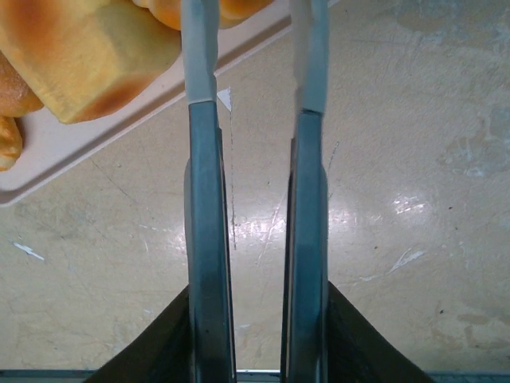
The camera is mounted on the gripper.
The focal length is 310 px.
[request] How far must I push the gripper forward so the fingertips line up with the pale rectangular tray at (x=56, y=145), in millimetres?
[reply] roughly 149 mm
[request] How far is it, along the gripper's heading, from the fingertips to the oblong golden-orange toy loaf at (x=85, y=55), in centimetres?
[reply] roughly 9.2 cm
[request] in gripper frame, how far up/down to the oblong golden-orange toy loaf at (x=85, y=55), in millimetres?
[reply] up 61 mm
